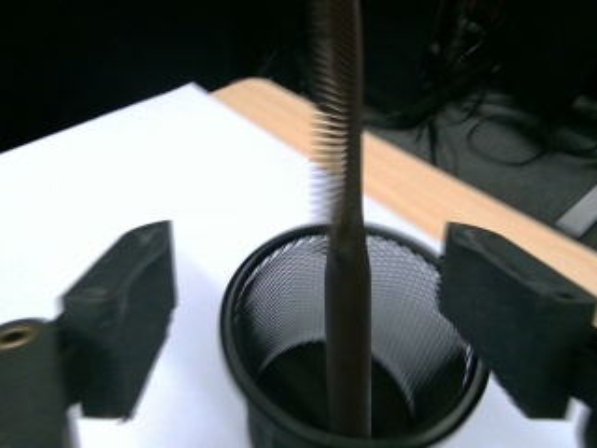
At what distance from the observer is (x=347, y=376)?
9.8 cm

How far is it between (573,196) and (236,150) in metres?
1.341

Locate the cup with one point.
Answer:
[407, 316]

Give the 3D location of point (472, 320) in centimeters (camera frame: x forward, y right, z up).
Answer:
(8.9, 3.7, -2.1)

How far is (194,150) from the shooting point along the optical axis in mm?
376

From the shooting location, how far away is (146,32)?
2.134 ft

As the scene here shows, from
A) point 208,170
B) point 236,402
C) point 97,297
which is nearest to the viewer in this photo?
point 97,297

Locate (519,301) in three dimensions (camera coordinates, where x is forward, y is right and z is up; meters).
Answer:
(0.075, 0.040, -0.014)

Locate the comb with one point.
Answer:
(346, 252)

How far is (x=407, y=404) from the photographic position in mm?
204

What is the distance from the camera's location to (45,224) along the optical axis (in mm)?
301

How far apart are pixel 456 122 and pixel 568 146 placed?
0.394m

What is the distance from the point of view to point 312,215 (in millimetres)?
317

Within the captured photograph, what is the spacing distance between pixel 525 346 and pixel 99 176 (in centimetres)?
35.1

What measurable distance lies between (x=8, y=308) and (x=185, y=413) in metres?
0.141

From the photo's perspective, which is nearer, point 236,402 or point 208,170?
point 236,402

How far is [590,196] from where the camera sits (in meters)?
1.284

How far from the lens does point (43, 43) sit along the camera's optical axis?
21.49 inches
